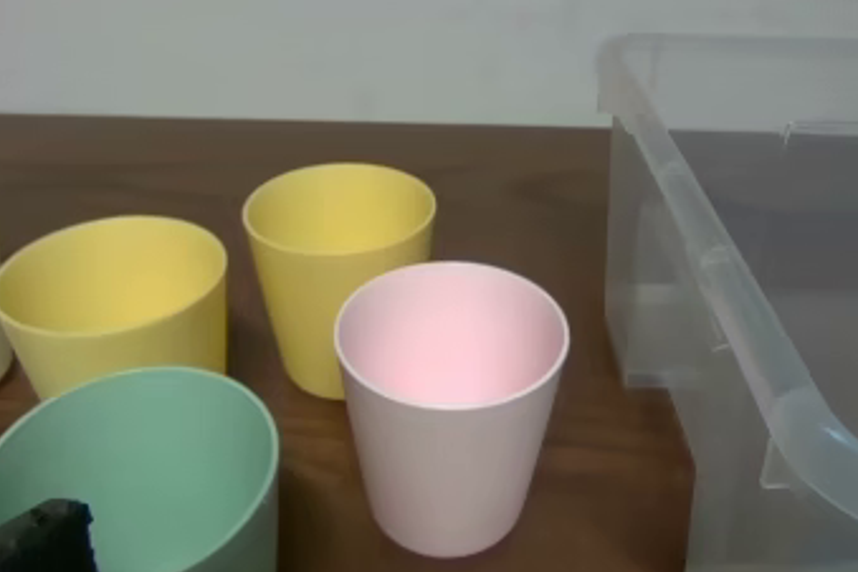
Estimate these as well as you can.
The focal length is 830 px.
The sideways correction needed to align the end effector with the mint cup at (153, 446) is 9.8 centimetres left.
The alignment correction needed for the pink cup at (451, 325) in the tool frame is 0.7 centimetres left and 8.7 centimetres down.
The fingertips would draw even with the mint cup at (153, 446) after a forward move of 12.9 centimetres.
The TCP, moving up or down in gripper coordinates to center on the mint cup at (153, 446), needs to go 9.4 centimetres down.
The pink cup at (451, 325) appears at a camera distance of 30.4 centimetres.
